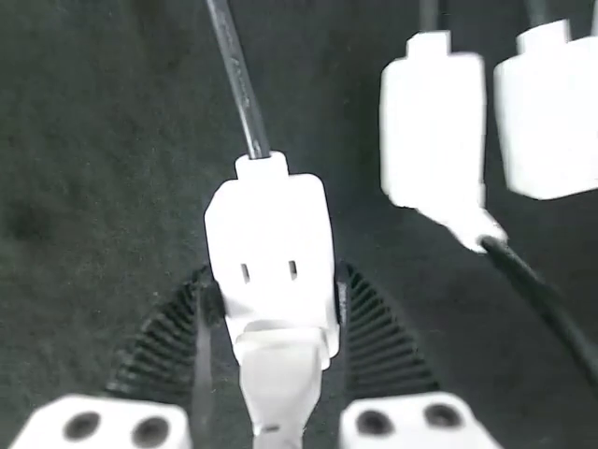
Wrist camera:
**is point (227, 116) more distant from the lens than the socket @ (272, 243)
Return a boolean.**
true

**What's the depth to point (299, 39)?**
That's 14.3 centimeters.

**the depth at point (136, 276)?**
Close to 17.7 centimeters.

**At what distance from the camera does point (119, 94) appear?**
15.3 centimeters.

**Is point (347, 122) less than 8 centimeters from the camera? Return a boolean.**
false

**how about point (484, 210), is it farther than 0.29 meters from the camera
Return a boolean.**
false

